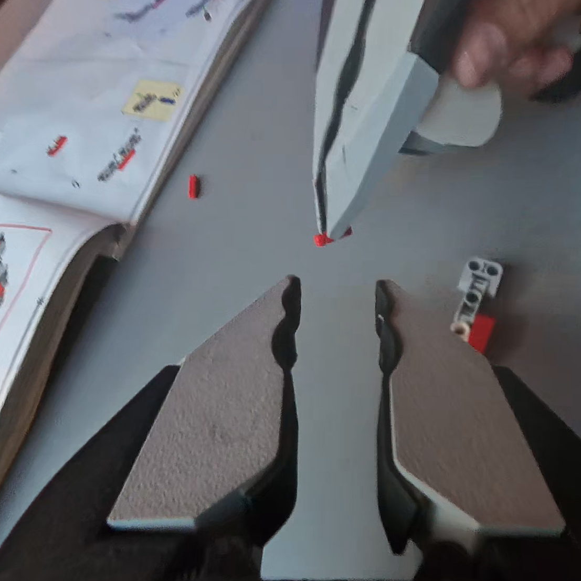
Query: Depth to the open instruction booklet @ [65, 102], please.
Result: 0.325 m.
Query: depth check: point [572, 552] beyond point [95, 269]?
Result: No.
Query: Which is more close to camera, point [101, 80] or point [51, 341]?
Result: Point [51, 341].
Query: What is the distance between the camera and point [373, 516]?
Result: 0.157 m.
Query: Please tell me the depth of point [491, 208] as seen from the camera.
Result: 0.200 m.
